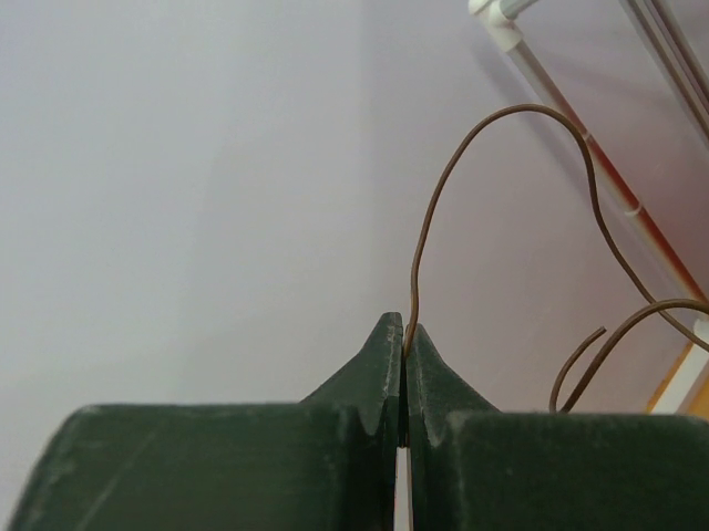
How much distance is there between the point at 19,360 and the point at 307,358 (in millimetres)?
243

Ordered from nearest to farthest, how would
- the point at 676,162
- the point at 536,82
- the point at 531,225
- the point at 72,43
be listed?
the point at 72,43, the point at 536,82, the point at 531,225, the point at 676,162

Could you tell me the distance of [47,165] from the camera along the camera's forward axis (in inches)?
16.66

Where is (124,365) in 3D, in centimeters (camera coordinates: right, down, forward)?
(-20.5, 9.0, 45.2)

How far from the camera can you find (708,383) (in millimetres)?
585

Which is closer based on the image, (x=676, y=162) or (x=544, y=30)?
(x=544, y=30)

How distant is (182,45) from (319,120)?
0.440ft

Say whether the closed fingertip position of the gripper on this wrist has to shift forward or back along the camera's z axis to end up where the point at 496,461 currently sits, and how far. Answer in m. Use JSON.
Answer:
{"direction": "back", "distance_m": 0.117}

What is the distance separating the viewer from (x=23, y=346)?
43.0cm

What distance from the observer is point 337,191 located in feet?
1.607

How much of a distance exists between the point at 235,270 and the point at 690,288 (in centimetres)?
57.1

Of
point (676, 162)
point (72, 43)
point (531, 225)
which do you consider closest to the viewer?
point (72, 43)

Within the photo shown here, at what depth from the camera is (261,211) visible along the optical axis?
472mm

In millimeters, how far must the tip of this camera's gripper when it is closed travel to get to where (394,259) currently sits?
367

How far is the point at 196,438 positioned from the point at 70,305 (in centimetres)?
46.5

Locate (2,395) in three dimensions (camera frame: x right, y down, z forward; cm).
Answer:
(-29.2, 10.9, 42.9)

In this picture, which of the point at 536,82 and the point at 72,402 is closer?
the point at 72,402

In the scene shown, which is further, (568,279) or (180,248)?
(568,279)

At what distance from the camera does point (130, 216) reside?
1.454ft

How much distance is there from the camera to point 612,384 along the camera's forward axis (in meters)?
0.615

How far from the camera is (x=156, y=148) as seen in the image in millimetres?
444

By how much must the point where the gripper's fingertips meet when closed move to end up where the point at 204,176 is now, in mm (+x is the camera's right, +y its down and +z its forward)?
(-152, -102, 308)

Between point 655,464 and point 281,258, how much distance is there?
460mm

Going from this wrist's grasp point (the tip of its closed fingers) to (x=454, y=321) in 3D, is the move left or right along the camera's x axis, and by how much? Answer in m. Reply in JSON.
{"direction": "right", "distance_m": 0.100}

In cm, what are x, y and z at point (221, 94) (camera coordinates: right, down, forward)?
(-12.1, -15.7, 45.4)

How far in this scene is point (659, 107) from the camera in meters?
0.587

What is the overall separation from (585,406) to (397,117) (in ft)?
1.460
